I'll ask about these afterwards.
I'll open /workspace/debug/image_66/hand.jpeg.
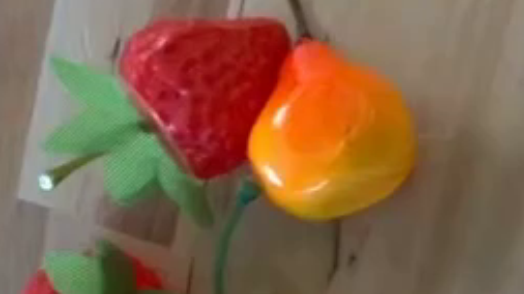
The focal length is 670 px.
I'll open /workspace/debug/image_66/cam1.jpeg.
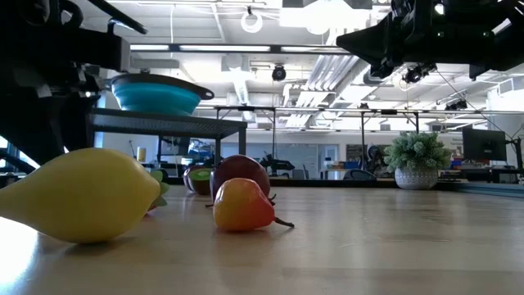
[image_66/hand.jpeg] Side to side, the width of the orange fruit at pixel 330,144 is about 28 mm.
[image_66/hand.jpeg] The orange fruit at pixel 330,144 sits 113 mm from the camera.
